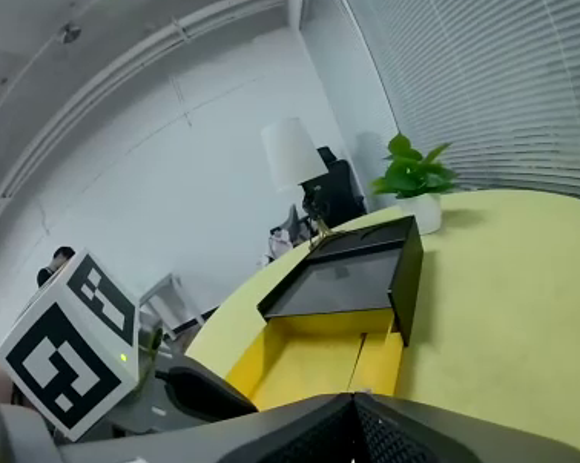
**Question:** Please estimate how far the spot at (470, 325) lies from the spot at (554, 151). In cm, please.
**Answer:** That's roughly 59.9 centimeters.

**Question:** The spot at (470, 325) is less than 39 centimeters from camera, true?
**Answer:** yes

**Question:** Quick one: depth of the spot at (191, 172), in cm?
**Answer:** I'd estimate 253.6 centimeters.

